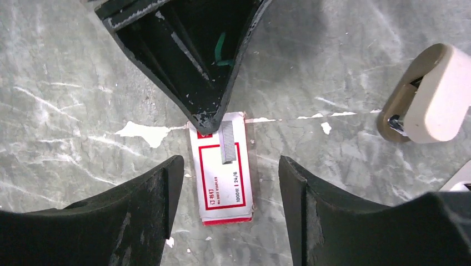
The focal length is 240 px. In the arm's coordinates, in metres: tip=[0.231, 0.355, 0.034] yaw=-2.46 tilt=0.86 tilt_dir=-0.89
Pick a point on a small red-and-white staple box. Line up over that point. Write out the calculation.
Small red-and-white staple box: pixel (222, 188)
Spot straight below the gripper: (231, 159)
Gap right in the picture ≈ -0.006 m
Gap up in the picture ≈ -0.021 m
Picture right, in the arm's axes = (cos(yaw), sin(yaw)) = (cos(-2.46), sin(-2.46)) = (-0.777, -0.630)
Picture up, in the arm's axes = (-sin(yaw), cos(yaw)) = (0.630, -0.777)
Move = gap right × picture right + gap up × picture up = -0.006 × (-0.777, -0.630) + (-0.021) × (0.630, -0.777) = (-0.009, 0.020) m
Goal = tip + move = (0.231, 0.355) + (-0.009, 0.020) = (0.222, 0.375) m
Distance to move = √((-0.009)² + 0.020²) = 0.022 m
Already lined up (within 0.02 m)? 0.022 ≥ 0.02, so no
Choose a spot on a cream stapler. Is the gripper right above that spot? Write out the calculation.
Cream stapler: pixel (427, 94)
Spot straight below the gripper: (231, 159)
Gap right in the picture ≈ 0.115 m
Gap up in the picture ≈ 0.040 m
Picture right, in the arm's axes = (cos(yaw), sin(yaw)) = (cos(-2.46), sin(-2.46)) = (-0.777, -0.630)
Picture up, in the arm's axes = (-sin(yaw), cos(yaw)) = (0.630, -0.777)
Move = gap right × picture right + gap up × picture up = 0.115 × (-0.777, -0.630) + 0.040 × (0.630, -0.777) = (-0.064, -0.104) m
Goal = tip + move = (0.231, 0.355) + (-0.064, -0.104) = (0.167, 0.251) m
Distance to move = √((-0.064)² + (-0.104)²) = 0.122 m
Lined up (within 0.02 m)? 0.122 ≥ 0.02, so no
